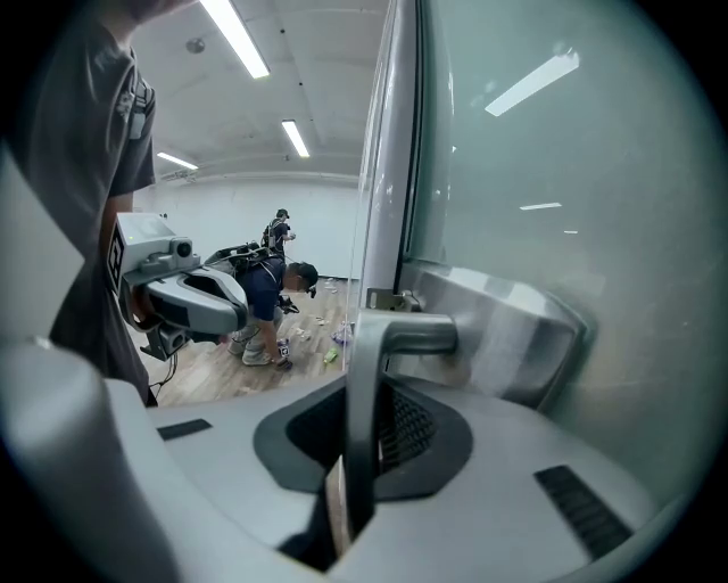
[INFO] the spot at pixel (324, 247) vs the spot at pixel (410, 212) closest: spot at pixel (410, 212)
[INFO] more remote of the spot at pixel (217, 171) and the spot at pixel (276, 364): spot at pixel (217, 171)
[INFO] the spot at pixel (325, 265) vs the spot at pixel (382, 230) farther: spot at pixel (325, 265)
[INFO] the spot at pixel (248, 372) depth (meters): 1.21
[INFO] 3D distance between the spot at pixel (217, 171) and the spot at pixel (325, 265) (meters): 4.23
